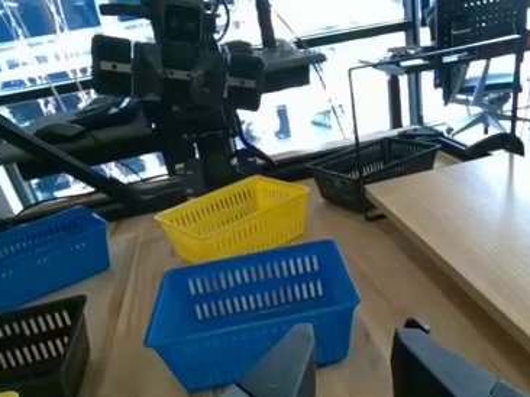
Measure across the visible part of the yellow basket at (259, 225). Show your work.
Real span ≈ 16.1 cm
Edges: (173, 241), (306, 197)
Span in pixels = √((306 - 173)² + (241 - 197)²) = 140 px
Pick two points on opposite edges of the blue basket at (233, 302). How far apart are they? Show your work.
Real span ≈ 15.2 cm
Edges: (145, 337), (357, 295)
Span in pixels = √((357 - 145)² + (337 - 295)²) = 216 px
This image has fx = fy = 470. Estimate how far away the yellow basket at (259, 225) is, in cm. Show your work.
Depth = focal length × real span / span in pixels = 470 × 16.1 / 140 = 54.1 cm
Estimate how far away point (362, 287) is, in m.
0.445
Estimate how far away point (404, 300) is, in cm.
41.8
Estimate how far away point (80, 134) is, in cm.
104.1
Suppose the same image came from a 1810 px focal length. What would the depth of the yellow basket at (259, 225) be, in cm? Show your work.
Depth = focal length × real span / span in pixels = 1810 × 16.1 / 140 = 208.2 cm
